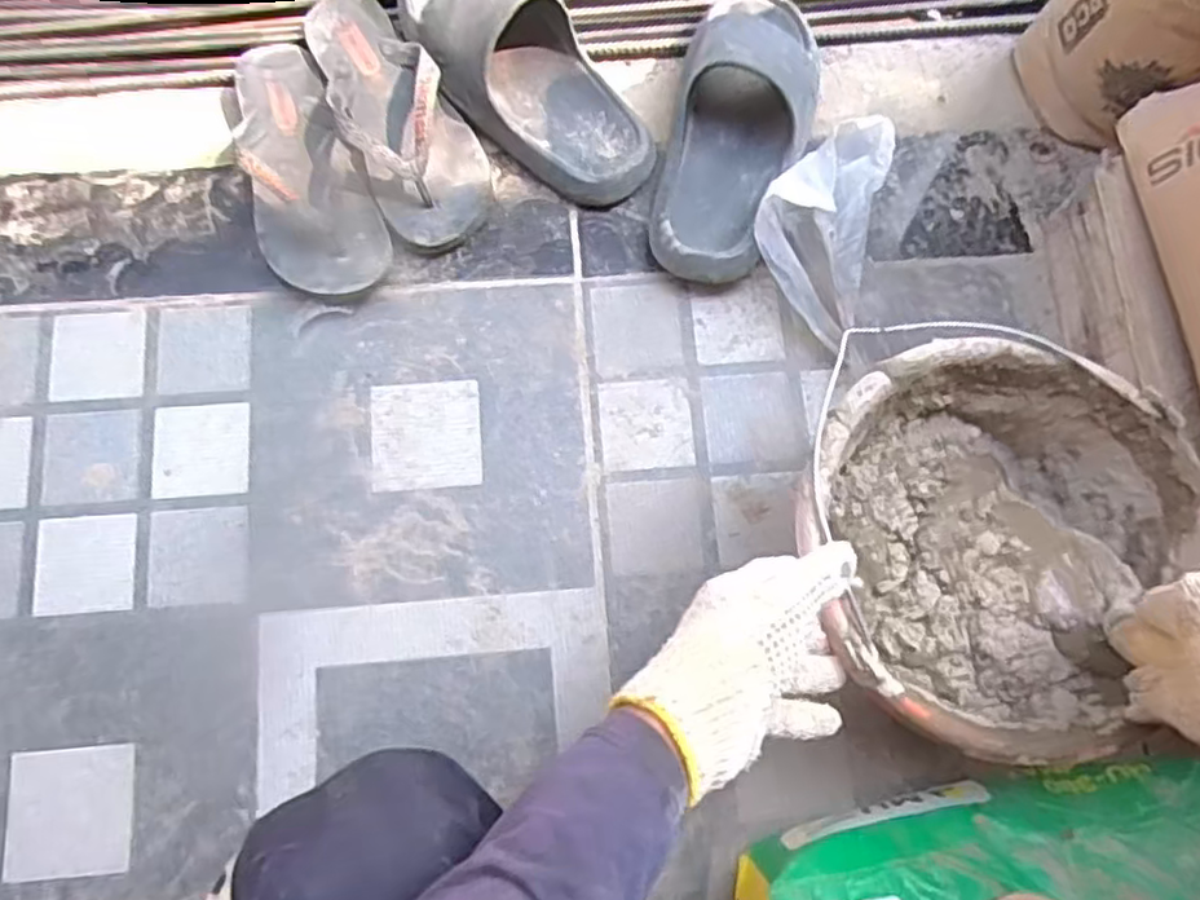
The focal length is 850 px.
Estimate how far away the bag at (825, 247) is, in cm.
68.0
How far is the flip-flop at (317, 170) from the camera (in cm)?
68.2
